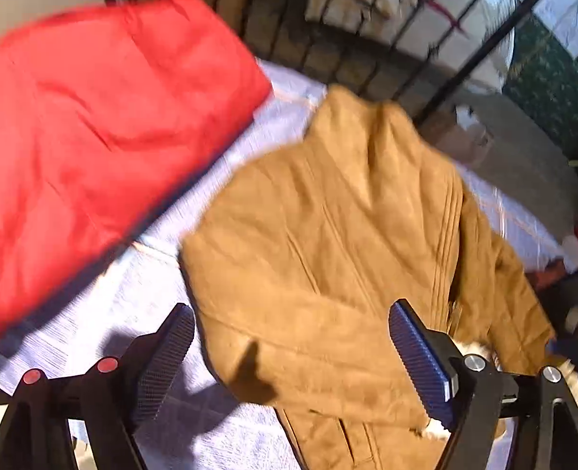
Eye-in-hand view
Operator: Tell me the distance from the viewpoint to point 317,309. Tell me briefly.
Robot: Estimated at 323 mm.
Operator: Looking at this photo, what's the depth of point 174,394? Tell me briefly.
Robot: The depth is 270 mm.
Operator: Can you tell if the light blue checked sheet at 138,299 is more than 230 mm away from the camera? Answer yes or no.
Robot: yes
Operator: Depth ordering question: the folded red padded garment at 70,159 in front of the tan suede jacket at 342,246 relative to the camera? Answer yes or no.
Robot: yes
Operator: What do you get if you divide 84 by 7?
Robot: It's 12
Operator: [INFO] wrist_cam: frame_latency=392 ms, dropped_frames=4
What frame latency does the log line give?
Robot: The log gives a frame latency of 392 ms.
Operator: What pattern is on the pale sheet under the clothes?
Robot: Checked
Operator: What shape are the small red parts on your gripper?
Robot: Round, like small discs
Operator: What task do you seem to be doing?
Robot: Handling or folding clothes
